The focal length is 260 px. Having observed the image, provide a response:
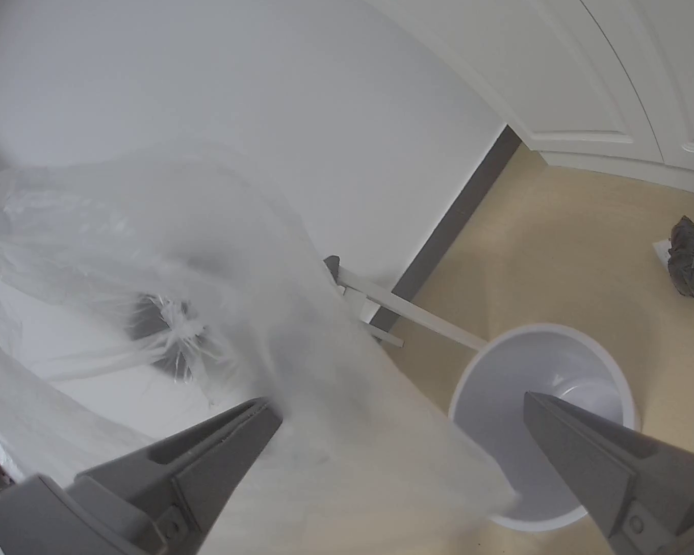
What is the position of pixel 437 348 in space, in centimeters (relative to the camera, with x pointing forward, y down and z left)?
(74.4, 21.5, -26.4)

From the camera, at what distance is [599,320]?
34.5cm

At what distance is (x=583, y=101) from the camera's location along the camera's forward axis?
287 millimetres

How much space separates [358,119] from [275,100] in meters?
0.25

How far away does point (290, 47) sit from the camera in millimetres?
613

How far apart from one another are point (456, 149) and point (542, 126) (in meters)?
0.34

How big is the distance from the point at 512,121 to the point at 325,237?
65.7 cm

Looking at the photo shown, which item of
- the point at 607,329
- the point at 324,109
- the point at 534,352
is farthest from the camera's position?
the point at 324,109

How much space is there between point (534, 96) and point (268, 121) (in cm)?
70.0

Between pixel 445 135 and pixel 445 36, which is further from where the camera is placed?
pixel 445 135

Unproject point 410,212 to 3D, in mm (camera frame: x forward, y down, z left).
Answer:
(855, -219, -209)

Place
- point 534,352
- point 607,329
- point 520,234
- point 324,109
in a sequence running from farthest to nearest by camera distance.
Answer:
point 324,109 > point 520,234 > point 607,329 > point 534,352

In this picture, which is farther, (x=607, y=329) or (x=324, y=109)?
(x=324, y=109)

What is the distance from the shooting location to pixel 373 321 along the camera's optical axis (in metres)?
1.00

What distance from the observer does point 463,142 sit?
0.76 meters

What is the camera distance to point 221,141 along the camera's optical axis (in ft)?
2.37

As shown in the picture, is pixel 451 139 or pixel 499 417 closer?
pixel 499 417

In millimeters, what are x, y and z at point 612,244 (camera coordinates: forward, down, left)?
(362, -63, -531)

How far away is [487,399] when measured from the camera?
1.083 ft

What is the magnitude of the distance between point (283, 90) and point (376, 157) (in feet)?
1.14

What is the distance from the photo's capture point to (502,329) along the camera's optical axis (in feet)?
1.83

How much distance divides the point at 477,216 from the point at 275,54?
2.749ft

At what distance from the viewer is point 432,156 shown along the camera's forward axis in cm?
77.7
